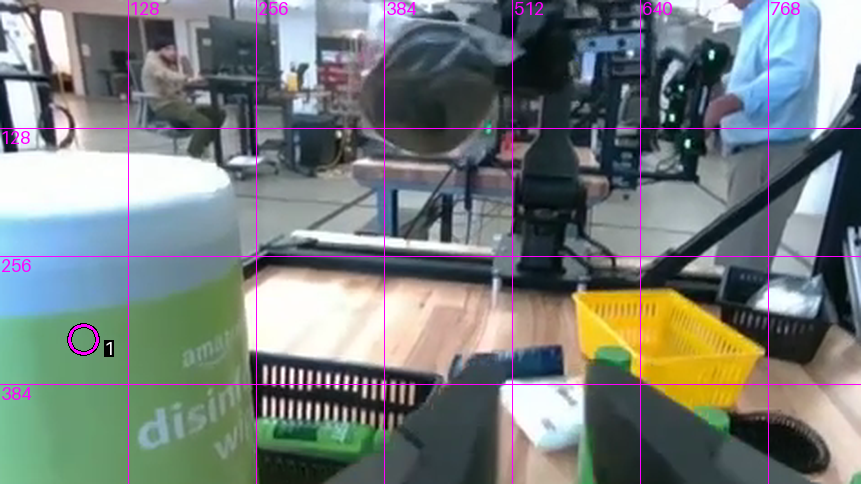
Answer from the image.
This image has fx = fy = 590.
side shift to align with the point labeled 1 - Left 0.141 metres
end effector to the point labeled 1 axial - 0.071 metres
